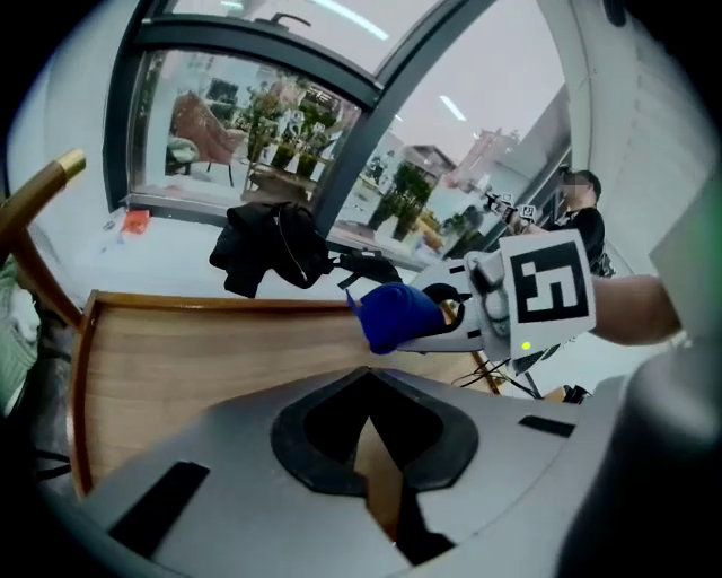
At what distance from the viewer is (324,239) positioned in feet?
2.34

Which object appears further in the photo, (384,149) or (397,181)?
(397,181)

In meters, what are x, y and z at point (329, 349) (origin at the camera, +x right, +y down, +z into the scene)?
(-0.044, 0.079, 0.204)

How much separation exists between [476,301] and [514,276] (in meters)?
0.04

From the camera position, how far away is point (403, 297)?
0.14 meters

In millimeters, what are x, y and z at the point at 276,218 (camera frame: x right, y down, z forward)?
(-313, -243, 546)

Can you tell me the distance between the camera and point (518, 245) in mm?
101

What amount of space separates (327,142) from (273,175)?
0.808 ft

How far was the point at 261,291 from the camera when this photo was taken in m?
0.49

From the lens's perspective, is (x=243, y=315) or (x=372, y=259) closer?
(x=243, y=315)

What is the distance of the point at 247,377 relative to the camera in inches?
5.26

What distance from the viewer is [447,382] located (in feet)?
0.90

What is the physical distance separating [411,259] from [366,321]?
3.723 feet

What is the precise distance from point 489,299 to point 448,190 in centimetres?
105.7

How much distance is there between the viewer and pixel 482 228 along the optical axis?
4.310ft

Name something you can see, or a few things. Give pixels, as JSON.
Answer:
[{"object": "small green light", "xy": [527, 346]}]

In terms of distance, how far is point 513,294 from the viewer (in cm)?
10.0

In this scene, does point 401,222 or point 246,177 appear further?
point 401,222
